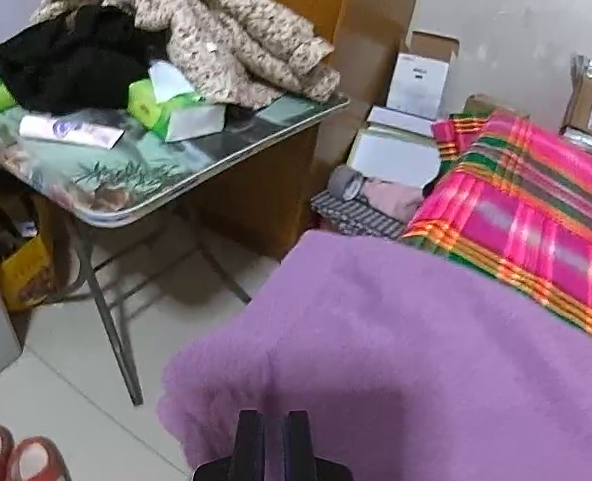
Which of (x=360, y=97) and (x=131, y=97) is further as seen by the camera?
(x=360, y=97)

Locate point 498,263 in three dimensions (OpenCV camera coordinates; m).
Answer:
(0.144, 0.013, 0.305)

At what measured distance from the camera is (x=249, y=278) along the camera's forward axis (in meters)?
1.266

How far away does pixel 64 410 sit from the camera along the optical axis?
2.762ft

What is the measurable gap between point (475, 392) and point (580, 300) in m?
0.168

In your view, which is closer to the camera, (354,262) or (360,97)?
(354,262)

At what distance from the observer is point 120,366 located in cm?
90.1

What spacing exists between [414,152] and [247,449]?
1.260 metres

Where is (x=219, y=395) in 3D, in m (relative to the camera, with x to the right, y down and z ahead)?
(-0.028, 0.057, 0.162)

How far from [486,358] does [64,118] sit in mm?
682

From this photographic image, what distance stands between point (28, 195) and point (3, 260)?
0.233 m

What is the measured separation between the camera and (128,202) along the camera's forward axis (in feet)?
1.634

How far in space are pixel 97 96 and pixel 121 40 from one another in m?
0.097

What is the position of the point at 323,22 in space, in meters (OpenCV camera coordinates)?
(0.061, -0.469, 0.912)

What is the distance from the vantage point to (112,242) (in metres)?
1.233

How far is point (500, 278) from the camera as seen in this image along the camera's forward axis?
292 mm

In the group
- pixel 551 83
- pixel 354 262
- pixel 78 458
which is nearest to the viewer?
pixel 354 262

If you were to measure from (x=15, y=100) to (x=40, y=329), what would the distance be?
587 mm

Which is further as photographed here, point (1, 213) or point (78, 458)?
point (1, 213)

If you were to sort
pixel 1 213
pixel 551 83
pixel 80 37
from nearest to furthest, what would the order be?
pixel 80 37
pixel 1 213
pixel 551 83

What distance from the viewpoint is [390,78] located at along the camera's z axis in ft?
4.573

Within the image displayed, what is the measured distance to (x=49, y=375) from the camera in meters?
0.897

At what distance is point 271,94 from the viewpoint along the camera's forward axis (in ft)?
2.628
